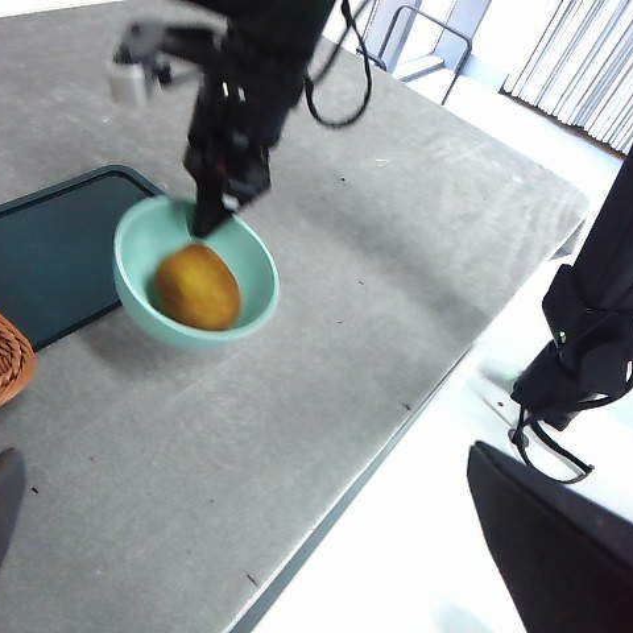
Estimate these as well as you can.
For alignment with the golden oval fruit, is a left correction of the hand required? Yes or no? Yes.
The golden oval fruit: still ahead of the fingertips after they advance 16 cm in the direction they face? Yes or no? Yes.
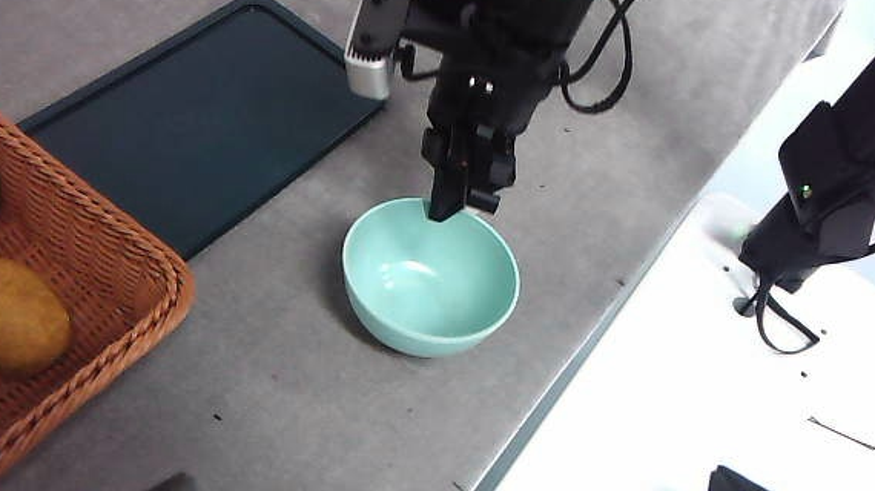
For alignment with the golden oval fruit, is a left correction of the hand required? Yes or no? Yes.
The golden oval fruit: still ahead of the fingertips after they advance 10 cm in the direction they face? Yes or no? Yes.
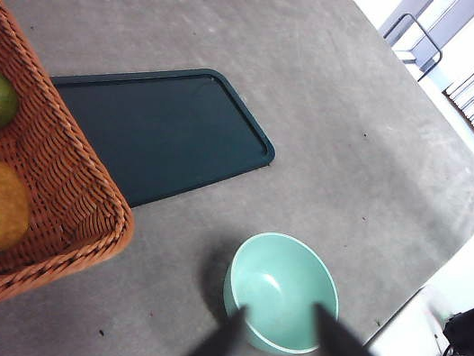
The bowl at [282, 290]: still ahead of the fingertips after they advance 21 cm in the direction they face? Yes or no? Yes.
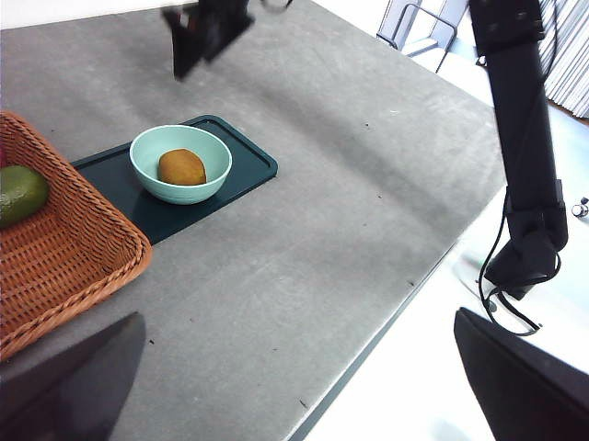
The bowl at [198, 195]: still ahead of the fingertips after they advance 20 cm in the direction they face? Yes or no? Yes.
